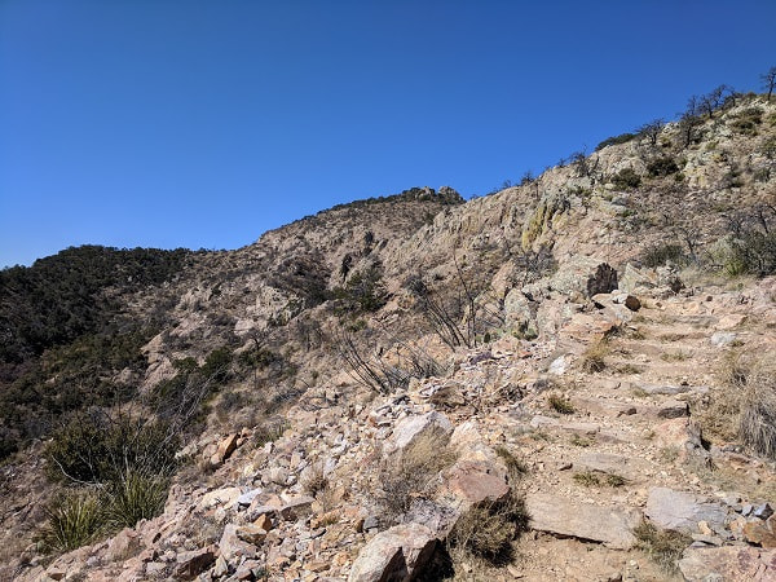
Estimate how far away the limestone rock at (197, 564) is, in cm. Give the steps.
Edge pixels: (174, 568), (214, 561)
Physical size ≈ 33.0 cm
Size in pixels = sqrt((214 - 174)^2 + (568 - 561)^2) = 41 px
Focal length ≈ 430 px
Depth = focal length * physical size / size in pixels = 430 * 33.0 / 41 = 346.1 cm
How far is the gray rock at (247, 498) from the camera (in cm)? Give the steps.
Edge pixels: (256, 488), (241, 505)
Physical size ≈ 23.4 cm
Size in pixels = sqrt((256 - 241)^2 + (505 - 488)^2) = 23 px
Depth = focal length * physical size / size in pixels = 430 * 23.4 / 23 = 437.5 cm
